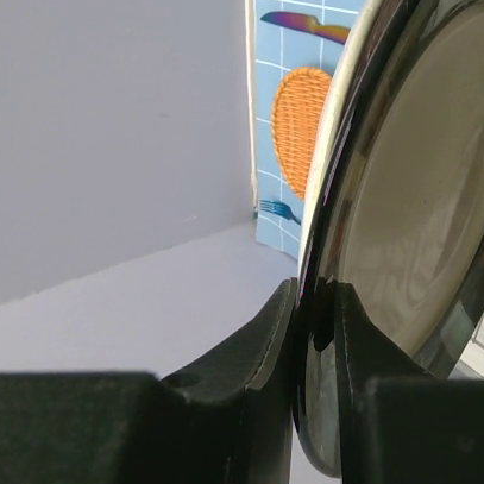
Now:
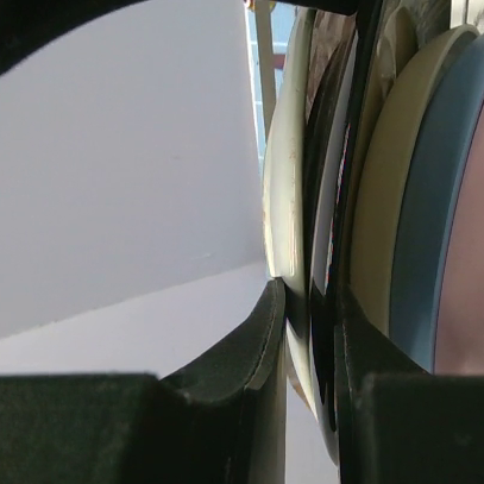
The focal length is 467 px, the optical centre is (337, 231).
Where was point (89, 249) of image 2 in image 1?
[77, 213]
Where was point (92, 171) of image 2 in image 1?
[82, 130]
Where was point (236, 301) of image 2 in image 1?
[231, 266]
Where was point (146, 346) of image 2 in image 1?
[149, 315]
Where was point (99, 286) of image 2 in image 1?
[86, 252]
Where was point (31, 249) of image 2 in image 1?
[15, 214]
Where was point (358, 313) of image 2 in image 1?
on the gripper
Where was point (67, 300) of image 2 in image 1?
[52, 268]
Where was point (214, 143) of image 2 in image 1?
[209, 102]
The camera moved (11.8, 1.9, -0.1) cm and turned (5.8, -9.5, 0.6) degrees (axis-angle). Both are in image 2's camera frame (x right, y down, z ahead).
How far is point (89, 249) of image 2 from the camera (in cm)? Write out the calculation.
Same point in image 1: (77, 213)
Lens distortion: small
Corrected for the turn = (77, 213) rotated by (-5.8, 9.5, -0.6) degrees = (170, 262)
Shift in x = 170 − 89 = 81 px
Pixels from centre = 170 − 337 = -167 px
Depth = (focal length × move right − pixels from centre × move ahead) ÷ shift = (467 × 11.8 − (-167) × (-0.1)) ÷ 81 = (5510.6 − 16.7) ÷ 81 = 5493.9 ÷ 81 = 67.8 cm
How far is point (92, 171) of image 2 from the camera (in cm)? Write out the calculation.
Same point in image 1: (82, 130)
Lens distortion: small
Corrected for the turn = (82, 130) rotated by (-5.8, 9.5, -0.6) degrees = (177, 186)
Shift in x = 177 − 92 = 85 px
Pixels from centre = 177 − 337 = -160 px
Depth = (focal length × move right − pixels from centre × move ahead) ÷ shift = (467 × 11.8 − (-160) × (-0.1)) ÷ 85 = (5510.6 − 16) ÷ 85 = 5494.6 ÷ 85 = 64.6 cm
